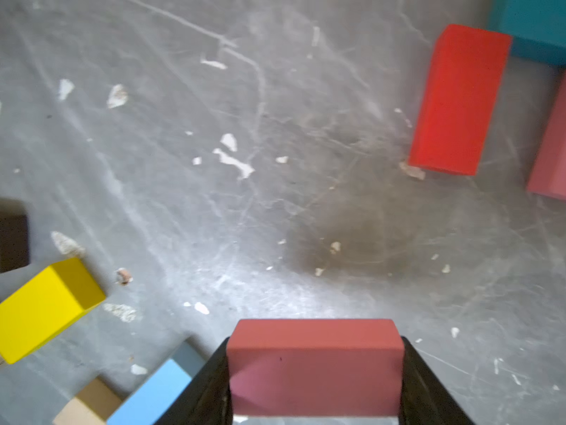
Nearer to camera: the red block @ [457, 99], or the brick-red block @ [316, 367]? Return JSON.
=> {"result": "brick-red block"}
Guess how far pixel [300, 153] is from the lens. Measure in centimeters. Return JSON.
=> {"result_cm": 13.3}
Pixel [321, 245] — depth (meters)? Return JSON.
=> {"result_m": 0.138}
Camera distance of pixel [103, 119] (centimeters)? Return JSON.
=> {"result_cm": 14.9}
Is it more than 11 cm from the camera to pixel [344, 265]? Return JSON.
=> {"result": true}
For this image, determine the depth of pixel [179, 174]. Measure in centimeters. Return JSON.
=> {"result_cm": 14.6}
